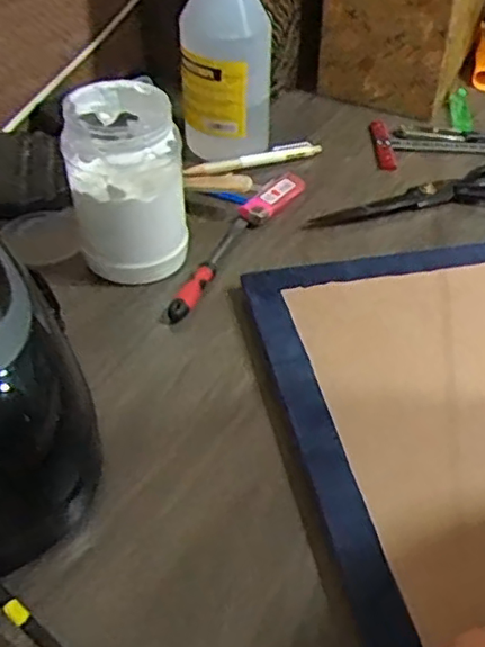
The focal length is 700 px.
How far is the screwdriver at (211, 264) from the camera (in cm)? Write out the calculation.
Edges: (246, 219), (169, 324)
True size across the view ≈ 10.0 cm
Apparent size = √((246 − 169)² + (324 − 219)²) = 130 px
Distance = focal length × true size / apparent size = 700 × 10.0 / 130 = 53.8 cm
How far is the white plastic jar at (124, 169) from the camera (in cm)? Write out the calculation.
Edges: (110, 79), (152, 283)
True size across the view ≈ 14.8 cm
Apparent size = √((152 − 110)² + (283 − 79)²) = 208 px
Distance = focal length × true size / apparent size = 700 × 14.8 / 208 = 49.8 cm
